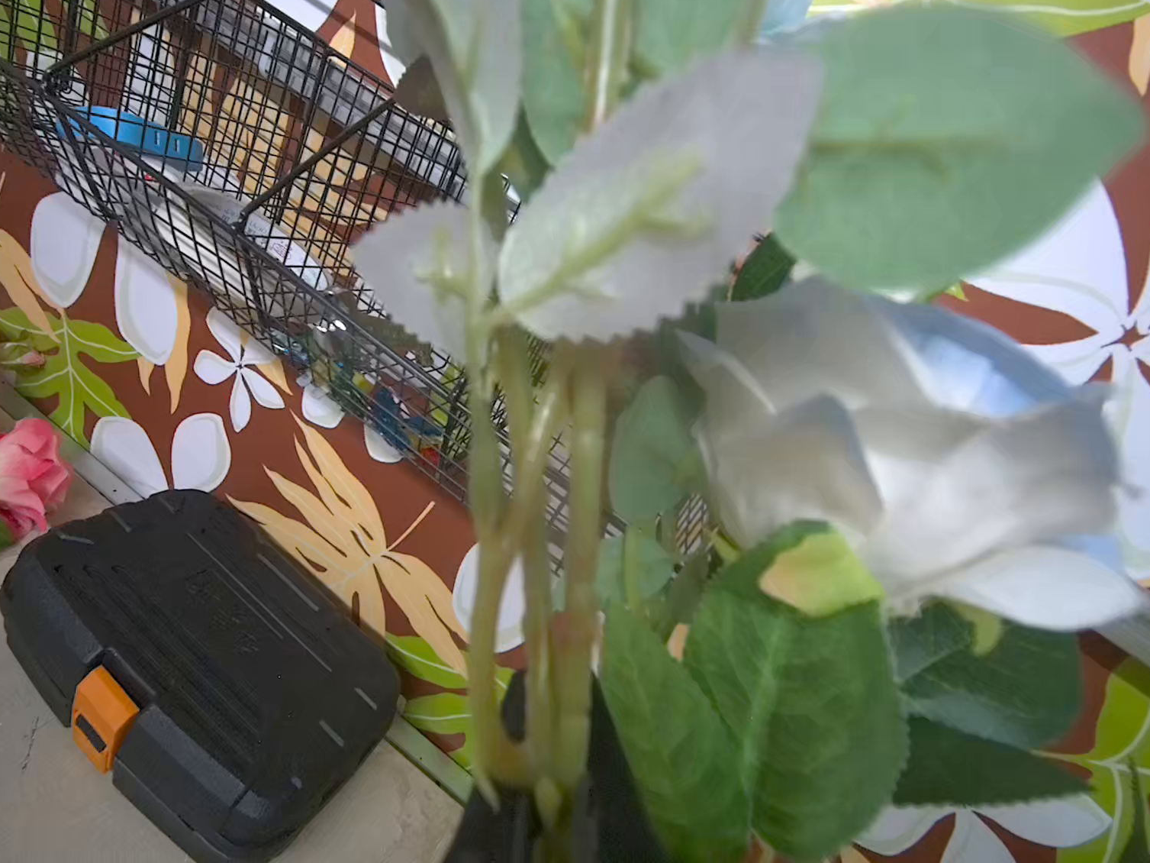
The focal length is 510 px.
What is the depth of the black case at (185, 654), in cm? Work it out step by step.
True span ≈ 24.4 cm
Edge pixels: (54, 529), (331, 793)
Span in the image = √((331 - 54)² + (793 - 529)²) = 383 px
Distance from the camera = focal length × true span / span in the image = 510 × 24.4 / 383 = 32.5 cm
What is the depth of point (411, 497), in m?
0.418
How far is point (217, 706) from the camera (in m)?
0.306
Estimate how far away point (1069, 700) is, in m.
0.123
